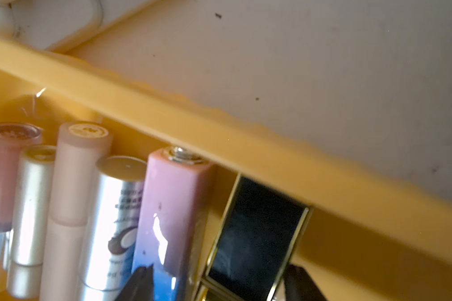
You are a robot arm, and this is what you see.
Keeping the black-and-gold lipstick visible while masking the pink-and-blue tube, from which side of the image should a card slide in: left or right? left
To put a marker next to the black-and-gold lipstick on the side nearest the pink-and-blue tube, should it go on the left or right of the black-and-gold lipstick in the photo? left
